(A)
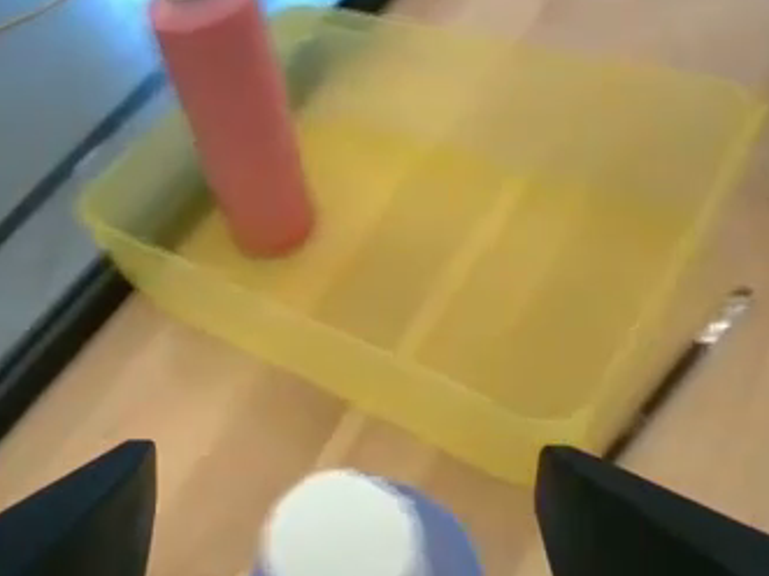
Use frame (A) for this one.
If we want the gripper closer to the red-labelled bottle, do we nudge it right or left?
left
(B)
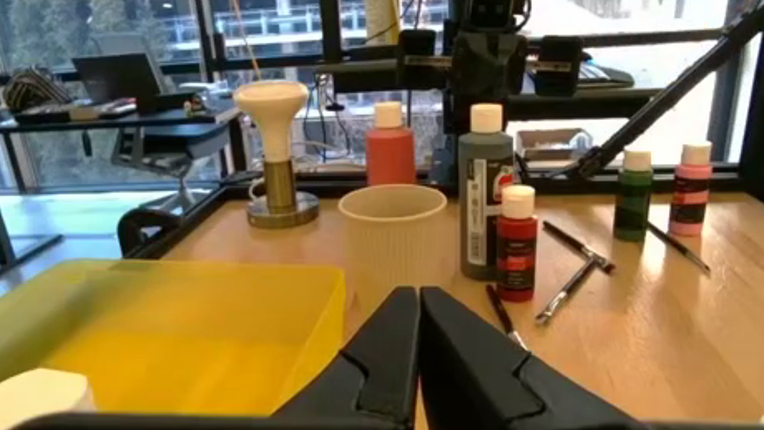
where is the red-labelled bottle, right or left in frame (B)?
right
